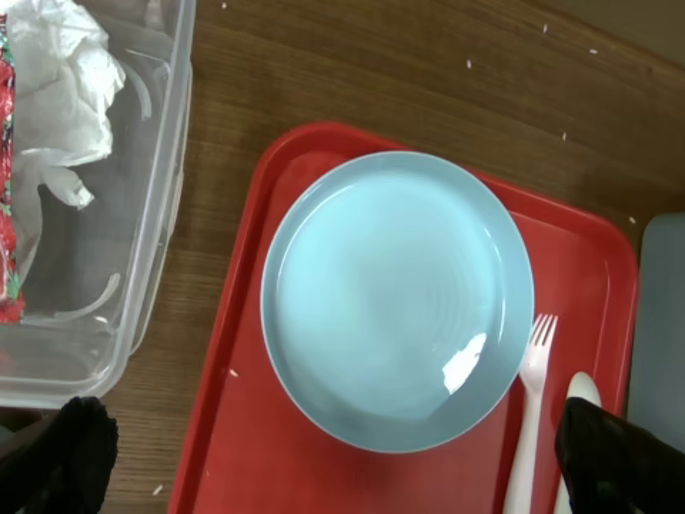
tool tip to the pale blue plate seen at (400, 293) along axis	19.2 centimeters
pre-approach end effector alignment for the textured red tray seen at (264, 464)	4.2 centimeters left, 16.0 centimeters down
tool tip to the textured red tray along axis	12.3 centimeters
axial distance tip to the white plastic fork	18.9 centimeters
TCP lateral offset to the white plastic fork	14.0 centimeters right
the pale blue plate left-right relation to gripper	right
